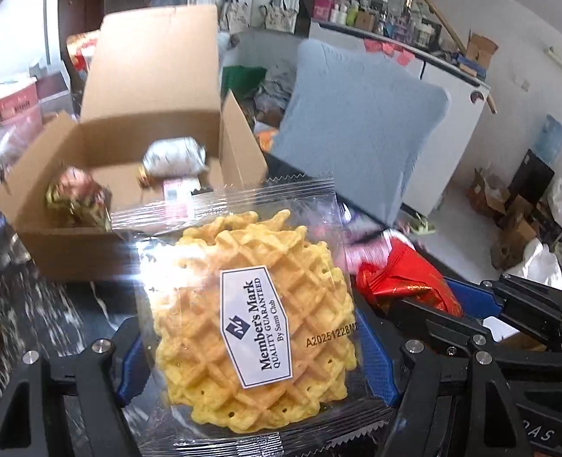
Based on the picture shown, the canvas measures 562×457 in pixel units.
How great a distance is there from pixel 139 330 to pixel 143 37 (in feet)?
1.574

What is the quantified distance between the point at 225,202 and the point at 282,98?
1.971m

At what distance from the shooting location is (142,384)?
69 mm

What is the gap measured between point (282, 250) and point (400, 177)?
62.4cm

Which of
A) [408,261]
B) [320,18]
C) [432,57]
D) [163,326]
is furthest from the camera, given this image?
[320,18]

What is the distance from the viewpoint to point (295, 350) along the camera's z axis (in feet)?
0.279

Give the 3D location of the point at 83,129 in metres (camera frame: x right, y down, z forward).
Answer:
(-0.303, -0.152, 0.307)

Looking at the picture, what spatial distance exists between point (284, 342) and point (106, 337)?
8.15 inches

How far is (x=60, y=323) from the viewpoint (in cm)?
18.7

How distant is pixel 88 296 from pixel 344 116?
678 millimetres

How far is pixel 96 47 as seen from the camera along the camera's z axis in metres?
0.298

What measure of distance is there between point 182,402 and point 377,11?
1.892 m

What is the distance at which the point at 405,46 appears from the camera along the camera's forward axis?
43.15 inches

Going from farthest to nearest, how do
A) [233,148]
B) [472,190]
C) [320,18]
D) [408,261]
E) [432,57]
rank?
[472,190]
[320,18]
[432,57]
[233,148]
[408,261]

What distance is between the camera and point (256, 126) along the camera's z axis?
5.268ft

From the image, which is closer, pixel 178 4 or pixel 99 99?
pixel 99 99

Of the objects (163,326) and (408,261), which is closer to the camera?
(163,326)

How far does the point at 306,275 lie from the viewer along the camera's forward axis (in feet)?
0.325

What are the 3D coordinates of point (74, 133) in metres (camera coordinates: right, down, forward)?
(-0.299, -0.139, 0.285)

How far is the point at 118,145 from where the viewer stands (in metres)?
0.350

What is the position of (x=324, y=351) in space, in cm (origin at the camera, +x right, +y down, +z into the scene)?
(1.7, 4.5, 8.9)

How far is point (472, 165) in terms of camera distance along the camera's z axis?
197.9 cm
